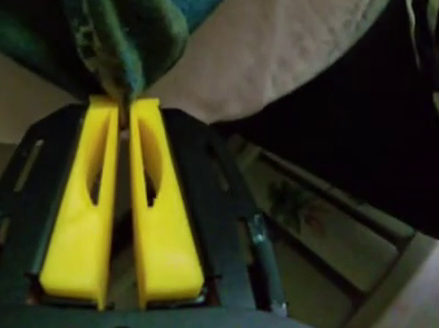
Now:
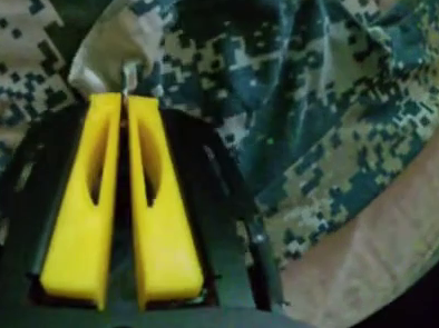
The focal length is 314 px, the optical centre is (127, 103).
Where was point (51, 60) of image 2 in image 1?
out of view
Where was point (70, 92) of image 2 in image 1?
out of view
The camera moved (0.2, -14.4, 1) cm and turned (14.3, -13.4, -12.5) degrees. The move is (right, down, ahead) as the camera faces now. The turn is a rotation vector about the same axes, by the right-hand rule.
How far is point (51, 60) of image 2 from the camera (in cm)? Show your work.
Match in image 1: out of view, so can't triangulate
Estimated depth ≈ 19.9 cm
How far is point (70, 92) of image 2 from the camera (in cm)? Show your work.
Match in image 1: out of view, so can't triangulate
Estimated depth ≈ 20.1 cm
